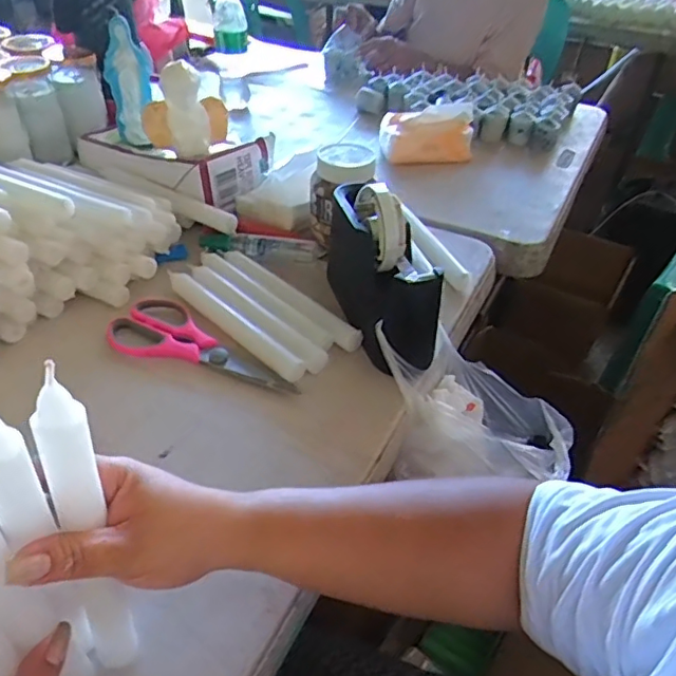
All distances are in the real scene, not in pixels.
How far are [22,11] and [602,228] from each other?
1.76 m

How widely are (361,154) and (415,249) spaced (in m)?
0.12

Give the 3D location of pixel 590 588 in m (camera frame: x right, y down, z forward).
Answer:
(0.125, 0.124, 0.295)

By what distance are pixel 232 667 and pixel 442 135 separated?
0.79 metres

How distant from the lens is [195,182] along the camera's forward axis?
71.7 centimetres

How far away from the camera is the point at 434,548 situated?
346 mm

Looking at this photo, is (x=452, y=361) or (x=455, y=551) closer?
(x=455, y=551)

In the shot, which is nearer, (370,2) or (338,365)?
(338,365)

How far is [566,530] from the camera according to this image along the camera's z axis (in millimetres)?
331

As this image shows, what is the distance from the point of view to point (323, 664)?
0.54 meters

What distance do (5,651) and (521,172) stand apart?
85.4 centimetres

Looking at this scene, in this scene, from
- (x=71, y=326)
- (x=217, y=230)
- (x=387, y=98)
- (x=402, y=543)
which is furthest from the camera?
(x=387, y=98)

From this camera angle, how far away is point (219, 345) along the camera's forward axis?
56.7cm

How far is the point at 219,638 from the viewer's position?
369 millimetres

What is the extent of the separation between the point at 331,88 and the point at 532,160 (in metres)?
0.49

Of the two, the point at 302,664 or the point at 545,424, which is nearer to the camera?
the point at 302,664

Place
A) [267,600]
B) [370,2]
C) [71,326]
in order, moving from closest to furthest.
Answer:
[267,600]
[71,326]
[370,2]

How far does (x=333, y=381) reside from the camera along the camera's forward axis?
21.28 inches

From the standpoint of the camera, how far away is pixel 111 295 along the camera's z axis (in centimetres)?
62.4

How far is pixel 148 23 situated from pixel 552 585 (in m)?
1.32

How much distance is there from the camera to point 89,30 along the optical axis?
89.4 cm

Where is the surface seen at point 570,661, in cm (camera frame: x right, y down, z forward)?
(12.3, 17.1, 31.6)

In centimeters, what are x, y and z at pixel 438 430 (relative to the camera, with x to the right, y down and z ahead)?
(9.0, 8.3, 53.6)
